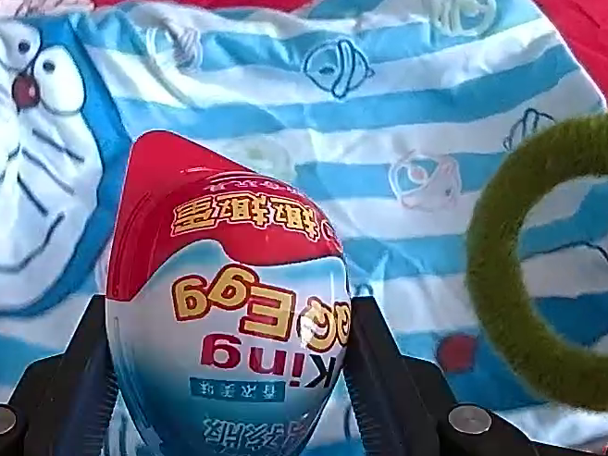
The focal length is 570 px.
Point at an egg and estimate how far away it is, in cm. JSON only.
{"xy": [229, 286], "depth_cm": 9.2}
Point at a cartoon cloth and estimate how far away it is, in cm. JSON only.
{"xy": [383, 98], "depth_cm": 29.0}
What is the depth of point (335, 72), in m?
0.284
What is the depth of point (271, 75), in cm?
28.8
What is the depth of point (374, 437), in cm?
8.6
